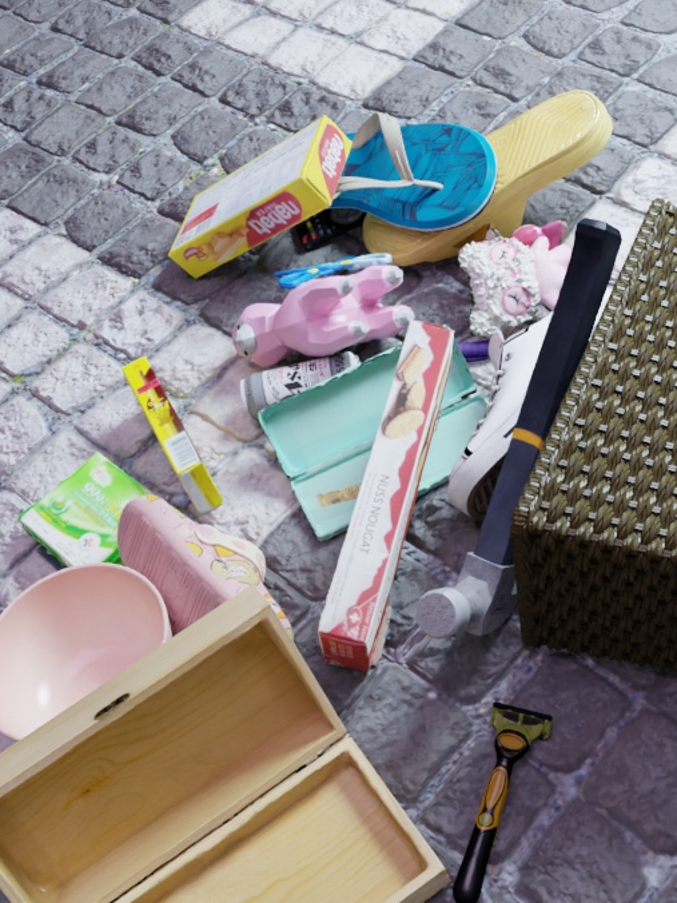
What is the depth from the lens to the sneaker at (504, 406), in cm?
101.4
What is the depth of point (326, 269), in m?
1.161
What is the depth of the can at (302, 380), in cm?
109.7
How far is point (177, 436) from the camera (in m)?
1.068
